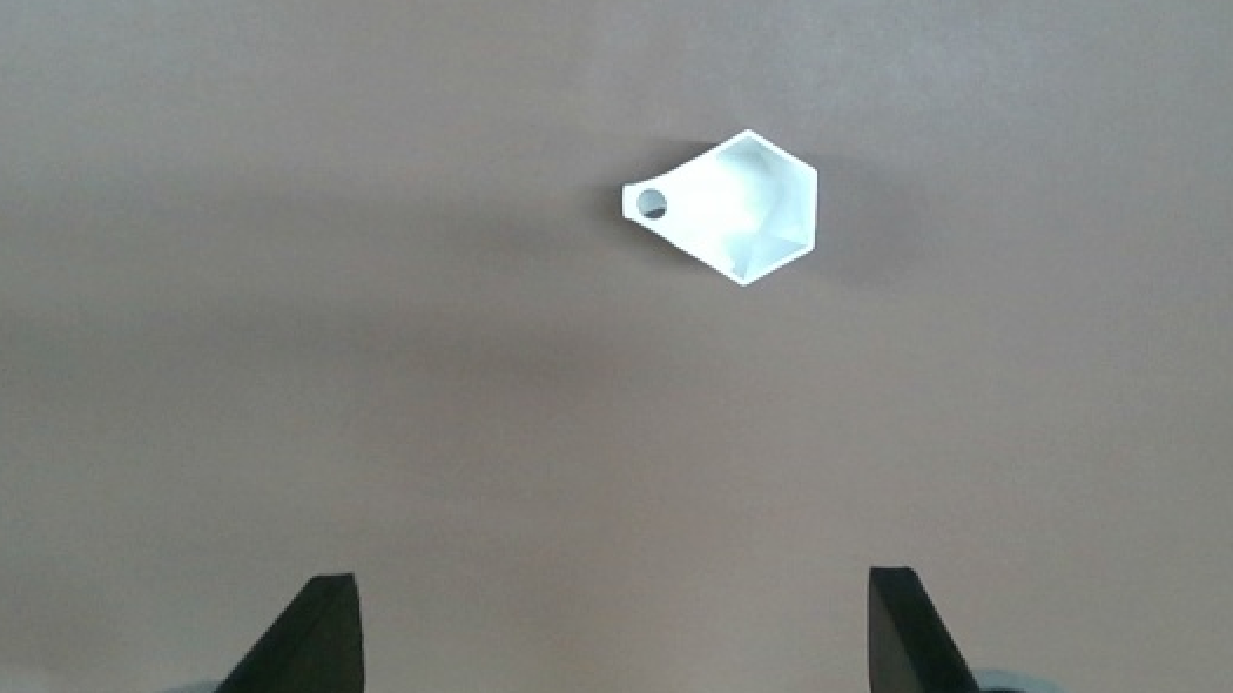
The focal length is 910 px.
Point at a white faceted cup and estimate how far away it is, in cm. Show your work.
Location: (733, 212)
Opposite edges: (675, 167), (813, 247)
Apparent size = sqrt((813 - 675)**2 + (247 - 167)**2) = 160 px
True size ~ 10.3 cm
Distance from the camera = focal length * true size / apparent size = 910 * 10.3 / 160 = 58.6 cm
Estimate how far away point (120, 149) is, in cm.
61.3
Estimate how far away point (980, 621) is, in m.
0.655
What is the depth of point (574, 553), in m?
0.656
